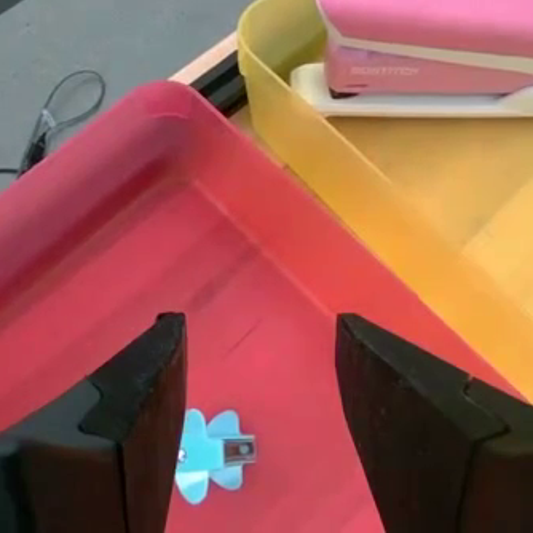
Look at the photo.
Query: If a robot told to pick up whichever of the pink stapler or the light blue stapler remover is on the left grabbed the wrong one, which did it grab?
Result: The pink stapler
Query: If you stood in front of the camera looking at it, would the pink stapler be on your left?
Result: Yes
